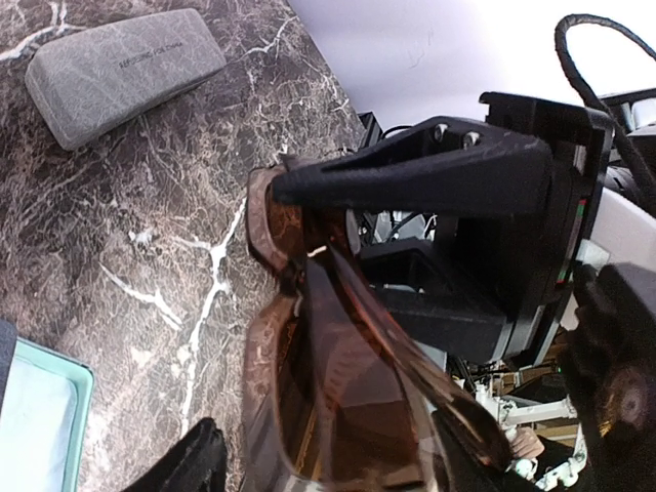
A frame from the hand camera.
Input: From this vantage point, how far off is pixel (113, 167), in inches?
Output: Looks like 8.0 in.
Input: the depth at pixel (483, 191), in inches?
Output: Roughly 3.5 in.
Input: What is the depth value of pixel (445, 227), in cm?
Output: Looks like 14.6 cm.
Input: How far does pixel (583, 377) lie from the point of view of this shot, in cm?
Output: I'd estimate 6.3 cm.
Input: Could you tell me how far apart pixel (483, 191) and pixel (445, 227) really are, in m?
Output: Looks like 0.060 m.
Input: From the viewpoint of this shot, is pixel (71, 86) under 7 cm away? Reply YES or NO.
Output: NO
